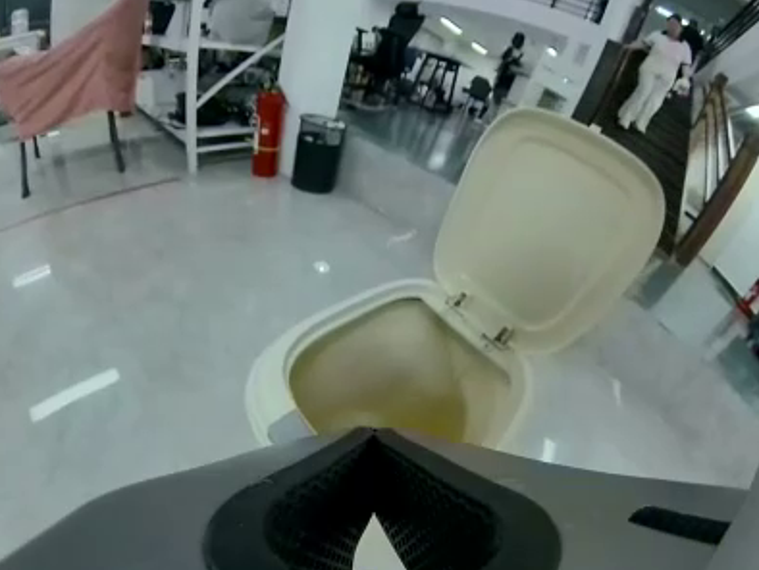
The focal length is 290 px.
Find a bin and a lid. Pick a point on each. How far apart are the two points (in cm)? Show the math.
Bin: at (322, 135), depth: about 122.3 cm
Lid: at (553, 222), depth: about 25.1 cm
Difference across the image: about 72.4 cm
Depth difference = 122.3 - 25.1 = 97.2 cm
Total distance = sqrt(difference across the image^2 + depth difference^2) = sqrt(72.4^2 + 97.2^2) = 121.2 cm
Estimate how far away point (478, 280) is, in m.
0.324
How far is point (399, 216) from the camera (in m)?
1.283
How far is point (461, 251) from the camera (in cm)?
32.9
